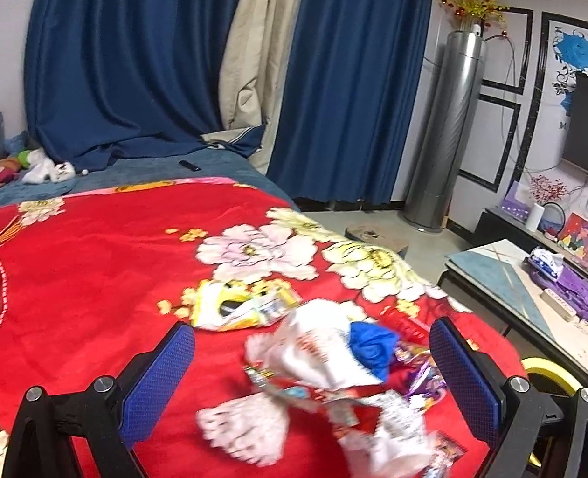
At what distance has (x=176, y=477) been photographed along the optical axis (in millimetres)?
126

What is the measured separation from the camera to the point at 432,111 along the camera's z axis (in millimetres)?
2050

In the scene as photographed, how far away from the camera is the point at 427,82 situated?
2.019 metres

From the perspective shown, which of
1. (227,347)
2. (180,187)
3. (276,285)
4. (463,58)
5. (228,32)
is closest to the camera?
(227,347)

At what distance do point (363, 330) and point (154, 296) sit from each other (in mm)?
211

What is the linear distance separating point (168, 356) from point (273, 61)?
1.660m

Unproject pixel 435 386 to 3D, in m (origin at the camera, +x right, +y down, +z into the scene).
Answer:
(0.121, 0.128, 0.203)

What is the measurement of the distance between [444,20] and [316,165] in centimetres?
188.2

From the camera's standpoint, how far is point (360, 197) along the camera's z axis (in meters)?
2.291

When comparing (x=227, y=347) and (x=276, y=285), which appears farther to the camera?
(x=276, y=285)

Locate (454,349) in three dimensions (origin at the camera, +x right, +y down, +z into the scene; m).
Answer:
(0.055, 0.038, 0.083)

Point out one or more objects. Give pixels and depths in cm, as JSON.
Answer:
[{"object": "red blanket", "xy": [76, 266], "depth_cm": 28.5}]

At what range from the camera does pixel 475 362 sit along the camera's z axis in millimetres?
72

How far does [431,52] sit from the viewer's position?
74.14 inches

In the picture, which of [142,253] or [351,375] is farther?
[142,253]

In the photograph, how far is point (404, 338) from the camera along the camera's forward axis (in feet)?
0.928

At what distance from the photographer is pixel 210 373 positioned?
216 mm

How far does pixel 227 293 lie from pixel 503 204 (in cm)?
232.2
